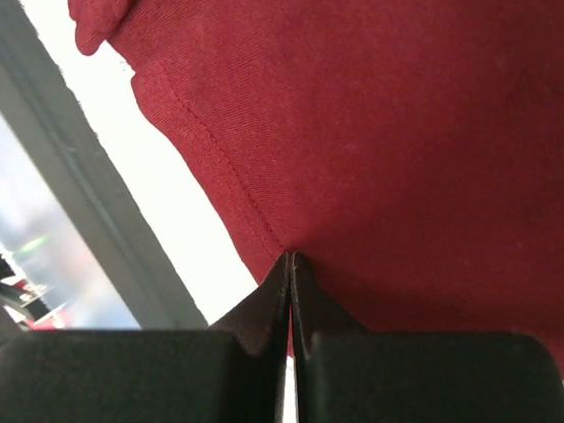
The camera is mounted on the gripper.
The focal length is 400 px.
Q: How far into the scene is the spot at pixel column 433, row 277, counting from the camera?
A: 11.9 cm
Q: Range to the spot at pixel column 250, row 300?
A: 9.9 cm
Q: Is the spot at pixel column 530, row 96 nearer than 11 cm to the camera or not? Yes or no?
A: yes
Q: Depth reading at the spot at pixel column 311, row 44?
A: 10.0 cm
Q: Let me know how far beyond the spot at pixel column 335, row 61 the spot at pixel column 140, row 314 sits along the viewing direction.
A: 21.9 cm
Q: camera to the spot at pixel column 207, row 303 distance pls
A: 22.7 cm
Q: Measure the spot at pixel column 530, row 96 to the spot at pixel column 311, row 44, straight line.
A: 5.2 cm
